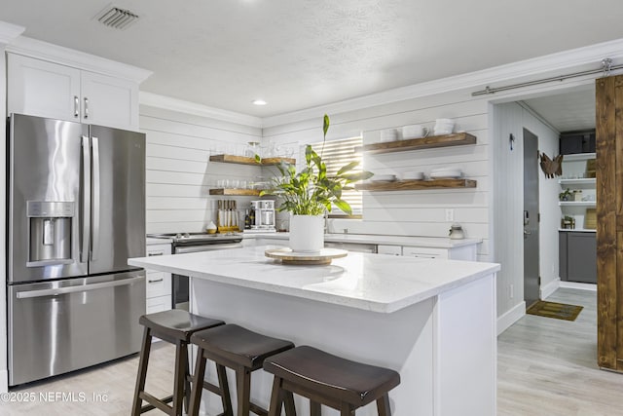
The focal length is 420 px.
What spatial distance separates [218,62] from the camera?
3.50m

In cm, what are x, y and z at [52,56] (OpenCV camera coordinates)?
(-195, -114, 319)

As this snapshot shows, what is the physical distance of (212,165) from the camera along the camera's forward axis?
5.14 metres

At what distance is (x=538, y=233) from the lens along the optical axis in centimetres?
559

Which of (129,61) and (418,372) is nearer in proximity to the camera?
(418,372)

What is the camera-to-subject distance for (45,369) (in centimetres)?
300

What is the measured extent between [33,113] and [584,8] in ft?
12.4

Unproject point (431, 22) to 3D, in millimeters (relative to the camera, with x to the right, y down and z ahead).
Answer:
(781, -1202, 2754)

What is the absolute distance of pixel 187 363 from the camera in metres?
2.19

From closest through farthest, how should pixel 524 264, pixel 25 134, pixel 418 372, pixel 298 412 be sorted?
pixel 418 372, pixel 298 412, pixel 25 134, pixel 524 264

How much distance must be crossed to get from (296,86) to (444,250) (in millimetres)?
2113

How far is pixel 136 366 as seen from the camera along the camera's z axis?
3.36 m

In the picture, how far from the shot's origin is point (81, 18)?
270 cm

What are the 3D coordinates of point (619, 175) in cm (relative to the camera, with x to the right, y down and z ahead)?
(224, -23, 307)

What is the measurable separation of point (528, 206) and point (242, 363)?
4.52 meters

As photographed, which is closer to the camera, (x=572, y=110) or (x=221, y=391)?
(x=221, y=391)

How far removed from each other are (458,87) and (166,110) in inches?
119

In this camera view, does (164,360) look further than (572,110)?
No

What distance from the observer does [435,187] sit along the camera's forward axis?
3914mm

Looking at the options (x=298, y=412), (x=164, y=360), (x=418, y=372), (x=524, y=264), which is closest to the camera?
(x=418, y=372)

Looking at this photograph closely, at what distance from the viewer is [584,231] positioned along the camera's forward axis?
6.50 meters

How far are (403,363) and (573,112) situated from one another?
16.8ft

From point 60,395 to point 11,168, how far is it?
156cm
